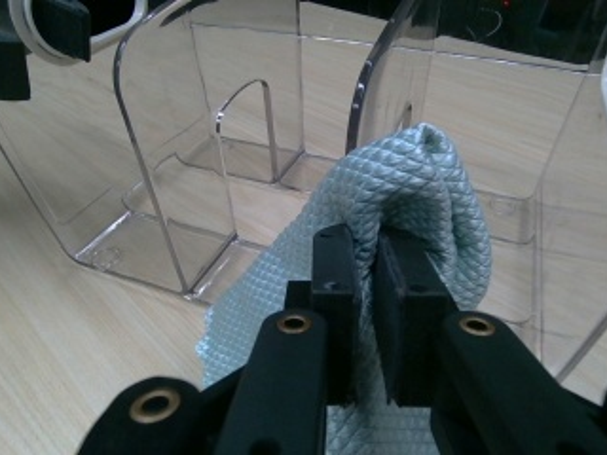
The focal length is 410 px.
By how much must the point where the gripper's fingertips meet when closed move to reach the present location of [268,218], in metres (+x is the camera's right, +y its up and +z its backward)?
(-0.035, 0.012, -0.142)

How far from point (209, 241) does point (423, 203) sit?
17.1cm

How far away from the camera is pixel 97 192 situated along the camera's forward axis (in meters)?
0.281

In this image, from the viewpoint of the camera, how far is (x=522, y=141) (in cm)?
30.7

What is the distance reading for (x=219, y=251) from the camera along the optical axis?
0.772 ft

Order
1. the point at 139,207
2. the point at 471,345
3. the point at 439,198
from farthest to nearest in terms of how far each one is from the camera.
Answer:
1. the point at 139,207
2. the point at 439,198
3. the point at 471,345

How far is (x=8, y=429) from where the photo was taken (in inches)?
6.59

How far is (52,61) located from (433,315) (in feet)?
0.668

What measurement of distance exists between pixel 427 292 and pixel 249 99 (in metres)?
0.336

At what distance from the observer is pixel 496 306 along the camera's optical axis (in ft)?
0.653

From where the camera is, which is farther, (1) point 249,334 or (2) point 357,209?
(1) point 249,334

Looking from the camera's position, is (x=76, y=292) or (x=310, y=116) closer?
(x=76, y=292)

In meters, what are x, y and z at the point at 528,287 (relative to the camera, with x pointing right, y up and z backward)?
(0.116, -0.031, -0.207)

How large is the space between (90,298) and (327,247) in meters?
0.172

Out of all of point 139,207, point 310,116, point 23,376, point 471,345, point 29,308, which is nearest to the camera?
point 471,345

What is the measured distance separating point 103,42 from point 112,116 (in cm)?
18.0

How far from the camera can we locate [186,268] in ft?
0.741

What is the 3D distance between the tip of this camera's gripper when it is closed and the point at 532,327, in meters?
0.129

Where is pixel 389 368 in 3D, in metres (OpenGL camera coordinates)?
(0.016, -0.026, -0.076)

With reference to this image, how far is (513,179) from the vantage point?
10.77 inches

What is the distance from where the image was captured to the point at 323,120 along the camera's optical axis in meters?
0.343

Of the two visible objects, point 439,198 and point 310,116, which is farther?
point 310,116

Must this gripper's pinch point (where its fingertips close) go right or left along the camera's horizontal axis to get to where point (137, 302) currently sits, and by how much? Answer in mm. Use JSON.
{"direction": "left", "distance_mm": 97}

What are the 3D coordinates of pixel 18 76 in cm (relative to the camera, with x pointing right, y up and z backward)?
(-10.1, 5.4, -15.0)

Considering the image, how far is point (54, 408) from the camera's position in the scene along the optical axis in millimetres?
173

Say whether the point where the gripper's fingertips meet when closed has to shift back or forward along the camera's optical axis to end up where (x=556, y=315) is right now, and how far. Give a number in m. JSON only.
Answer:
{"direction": "forward", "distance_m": 0.080}

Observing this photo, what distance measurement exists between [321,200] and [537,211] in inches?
8.00
